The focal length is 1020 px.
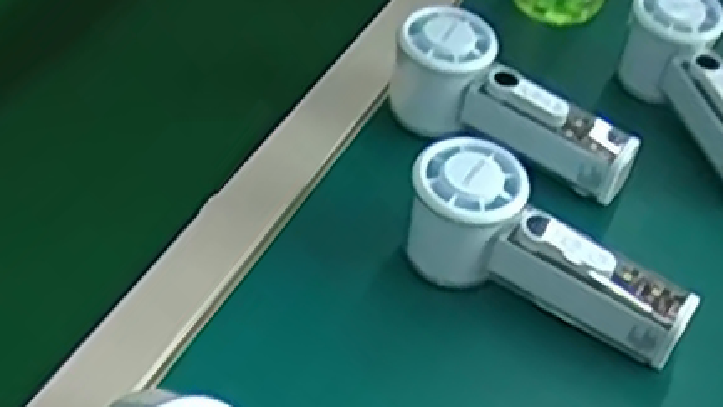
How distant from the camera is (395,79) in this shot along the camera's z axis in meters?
0.602

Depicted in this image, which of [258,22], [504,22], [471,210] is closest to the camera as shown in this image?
[471,210]

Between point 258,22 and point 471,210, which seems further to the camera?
point 258,22

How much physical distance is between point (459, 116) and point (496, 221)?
122 mm

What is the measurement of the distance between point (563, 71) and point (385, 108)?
211 mm

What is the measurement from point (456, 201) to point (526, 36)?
319mm

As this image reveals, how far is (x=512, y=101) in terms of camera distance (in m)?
0.567

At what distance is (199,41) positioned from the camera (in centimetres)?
121.6

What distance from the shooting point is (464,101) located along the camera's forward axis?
23.02 inches

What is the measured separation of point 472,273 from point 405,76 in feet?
0.457

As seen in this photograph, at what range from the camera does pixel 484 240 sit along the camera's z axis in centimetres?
49.3

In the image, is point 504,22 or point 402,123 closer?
point 402,123

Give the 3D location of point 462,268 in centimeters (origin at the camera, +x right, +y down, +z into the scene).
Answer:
(5.1, 3.3, 51.1)

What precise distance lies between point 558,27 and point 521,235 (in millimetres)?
271

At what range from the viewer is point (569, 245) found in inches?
19.21

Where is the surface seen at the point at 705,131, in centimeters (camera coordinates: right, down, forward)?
(20.3, -4.3, 58.8)

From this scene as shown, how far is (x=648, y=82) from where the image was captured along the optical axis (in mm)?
626

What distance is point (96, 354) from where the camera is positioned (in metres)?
0.498

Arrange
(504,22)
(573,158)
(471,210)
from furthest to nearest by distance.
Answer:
1. (504,22)
2. (573,158)
3. (471,210)

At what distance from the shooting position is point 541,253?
0.486 metres

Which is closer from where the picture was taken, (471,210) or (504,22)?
(471,210)

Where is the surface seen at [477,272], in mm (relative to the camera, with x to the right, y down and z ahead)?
(59, 35, 510)

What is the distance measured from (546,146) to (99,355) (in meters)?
0.261
